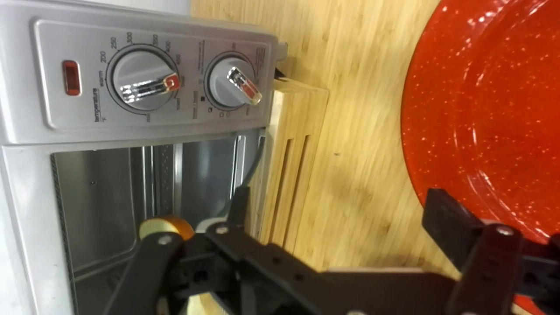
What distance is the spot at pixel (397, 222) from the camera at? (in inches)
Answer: 11.5 in.
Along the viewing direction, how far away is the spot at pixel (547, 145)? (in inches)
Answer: 8.0 in.
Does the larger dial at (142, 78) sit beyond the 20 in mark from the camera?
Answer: No.
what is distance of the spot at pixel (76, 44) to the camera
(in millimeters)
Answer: 164 mm.
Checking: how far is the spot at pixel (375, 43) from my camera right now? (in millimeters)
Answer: 280 mm.
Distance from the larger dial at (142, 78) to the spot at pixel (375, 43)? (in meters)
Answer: 0.198 m.
